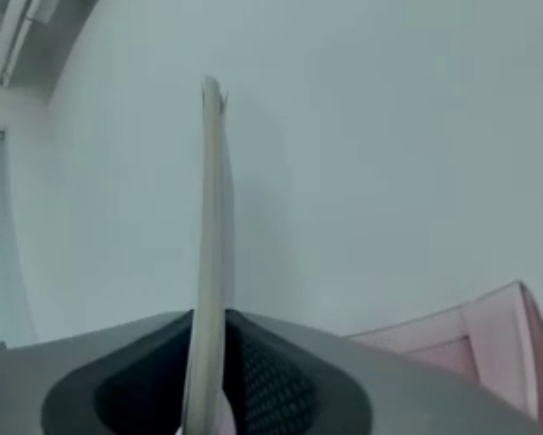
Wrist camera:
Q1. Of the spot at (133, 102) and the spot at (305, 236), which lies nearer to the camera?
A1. the spot at (305, 236)

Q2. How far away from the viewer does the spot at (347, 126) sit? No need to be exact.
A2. 452 mm

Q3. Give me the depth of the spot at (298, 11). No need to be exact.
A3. 450 mm

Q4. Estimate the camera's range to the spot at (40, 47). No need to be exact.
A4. 1026 mm

